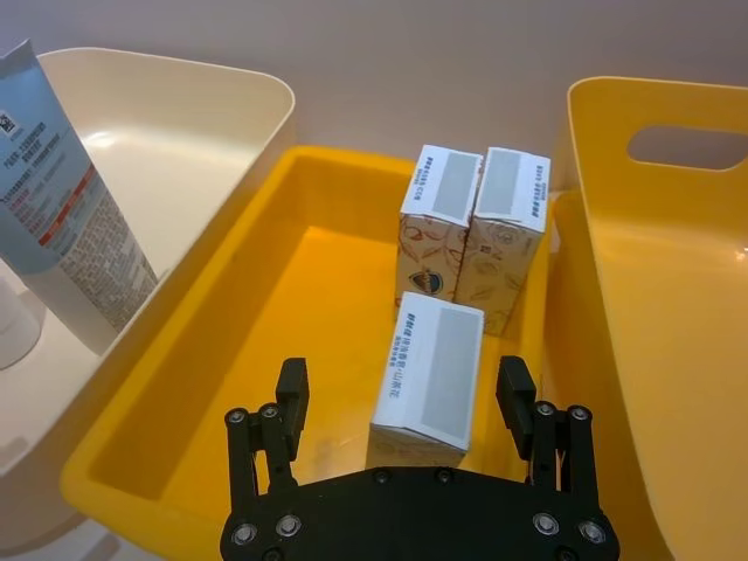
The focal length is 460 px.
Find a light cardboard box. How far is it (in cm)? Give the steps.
Position in the image: (431, 372)
Endpoints: (384, 378), (475, 389)
Apparent size = √((475 − 384)² + (389 − 378)²) = 92 px
Real size ≈ 3.4 cm
Distance = focal length × real size / apparent size = 460 × 3.4 / 92 = 17.0 cm
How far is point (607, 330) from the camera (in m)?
0.171
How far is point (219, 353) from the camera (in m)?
0.264
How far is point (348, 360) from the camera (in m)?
0.290
